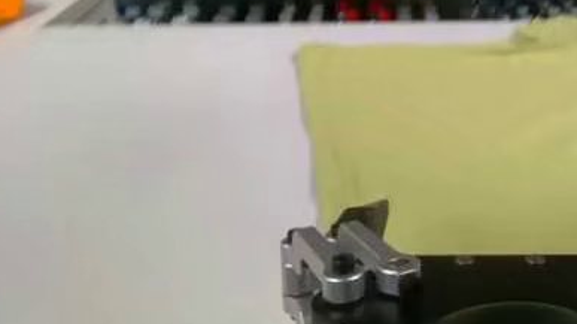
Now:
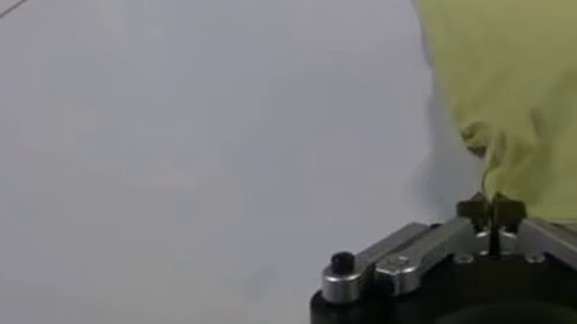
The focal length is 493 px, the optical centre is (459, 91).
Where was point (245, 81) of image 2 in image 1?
[127, 225]
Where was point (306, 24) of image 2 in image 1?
[197, 155]
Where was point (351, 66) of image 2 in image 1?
[238, 202]
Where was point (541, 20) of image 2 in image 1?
[425, 141]
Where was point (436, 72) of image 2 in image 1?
[319, 206]
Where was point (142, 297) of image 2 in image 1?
out of view
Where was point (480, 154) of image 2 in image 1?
hidden
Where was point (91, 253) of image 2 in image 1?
out of view
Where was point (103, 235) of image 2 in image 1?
out of view
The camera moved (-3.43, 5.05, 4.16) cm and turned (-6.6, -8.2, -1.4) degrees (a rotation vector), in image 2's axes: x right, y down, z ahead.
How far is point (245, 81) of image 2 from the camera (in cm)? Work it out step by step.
In image 1: (127, 225)
Lens distortion: small
Corrected for the turn = (127, 225) rotated by (6.6, 8.2, 1.4) degrees = (225, 151)
Shift in y = 151 - 81 = 70 px
Pixels from centre = 151 - 91 = 60 px
Depth = (focal length * move down - pixels from centre * move ahead) / shift = (493 * 5.05 - 60 * 4.16) / 70 = (2489.65 - 249.6) / 70 = 2240.05 / 70 = 32.0 cm
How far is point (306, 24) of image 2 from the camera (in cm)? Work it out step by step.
In image 1: (197, 155)
Lens distortion: small
Corrected for the turn = (197, 155) rotated by (6.6, 8.2, 1.4) degrees = (282, 90)
Shift in y = 90 - 24 = 66 px
Pixels from centre = 90 - 91 = -1 px
Depth = (focal length * move down - pixels from centre * move ahead) / shift = (493 * 5.05 - (-1) * 4.16) / 66 = (2489.65 - (-4.16)) / 66 = 2493.81 / 66 = 37.8 cm
